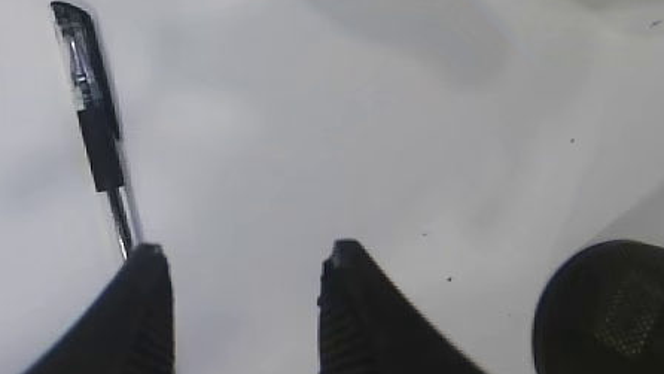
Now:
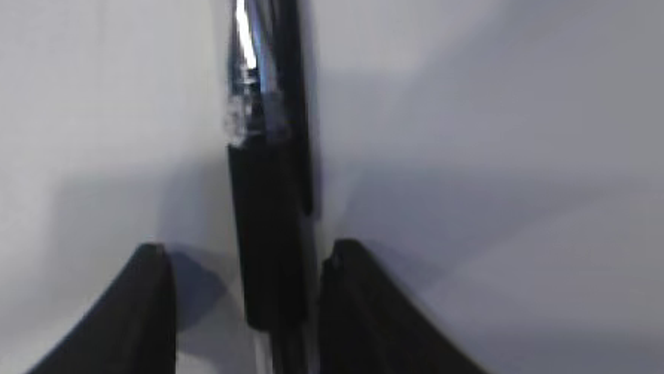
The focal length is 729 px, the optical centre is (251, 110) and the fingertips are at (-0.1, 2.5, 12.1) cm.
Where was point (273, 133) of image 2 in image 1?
[96, 101]
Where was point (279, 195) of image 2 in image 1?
[105, 126]
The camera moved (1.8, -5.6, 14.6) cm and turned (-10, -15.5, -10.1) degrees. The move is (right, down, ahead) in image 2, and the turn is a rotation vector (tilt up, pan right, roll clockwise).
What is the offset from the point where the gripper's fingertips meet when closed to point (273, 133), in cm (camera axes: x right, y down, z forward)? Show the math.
Same point in image 1: (96, 101)
Lens distortion: small
With the camera's turn undone = (96, 101) rotated by (10, 15.5, 10.1) degrees = (309, -36)
Parallax in y = -36 - 133 = -169 px
Pixels from centre = -36 - 110 = -146 px
Depth = (focal length * move down - pixels from centre * move ahead) / parallax = (729 * (-5.6) - (-146) * 14.6) / (-169) = (-4082.4 - (-2131.6)) / (-169) = -1950.8 / (-169) = 11.5 cm
Right of the camera = (x - centre x) * depth / focal length = (273 - 251) * 11.5 / 729 = 0.3 cm
Down from the camera = (y - centre y) * depth / focal length = (133 - 110) * 11.5 / 729 = 0.4 cm
Offset = (right, down, depth) - fingertips = (0.3, 0.4, 11.5) - (-0.1, 2.5, 12.1) = (0.4, -2.1, -0.6) cm
Between the fingers? no
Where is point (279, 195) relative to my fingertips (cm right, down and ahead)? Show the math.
Same point in image 1: (105, 126)
Lens distortion: small
With the camera's turn undone = (105, 126) rotated by (10, 15.5, 10.1) degrees = (314, -10)
Parallax in y = -10 - 195 = -205 px
Pixels from centre = -10 - 110 = -120 px
Depth = (focal length * move down - pixels from centre * move ahead) / parallax = (729 * (-5.6) - (-120) * 14.6) / (-205) = (-4082.4 - (-1752)) / (-205) = -2330.4 / (-205) = 11.4 cm
Right of the camera = (x - centre x) * depth / focal length = (279 - 251) * 11.4 / 729 = 0.4 cm
Down from the camera = (y - centre y) * depth / focal length = (195 - 110) * 11.4 / 729 = 1.3 cm
Offset = (right, down, depth) - fingertips = (0.4, 1.3, 11.4) - (-0.1, 2.5, 12.1) = (0.5, -1.2, -0.7) cm
Between the fingers? maybe
